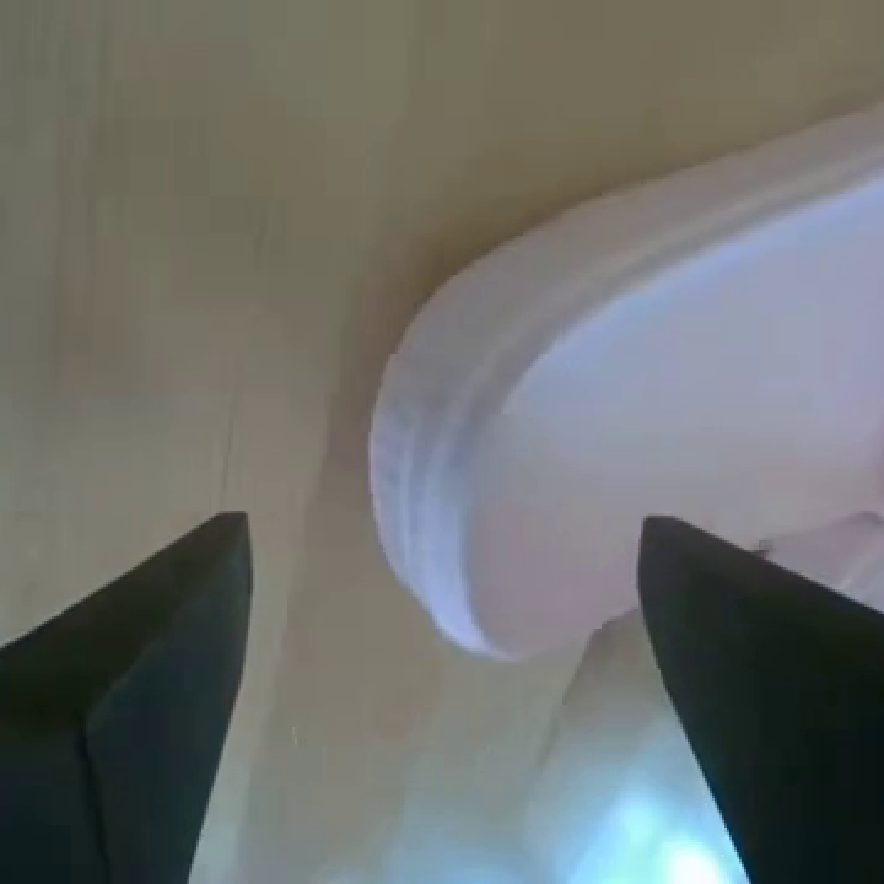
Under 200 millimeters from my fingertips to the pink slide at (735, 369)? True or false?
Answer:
true
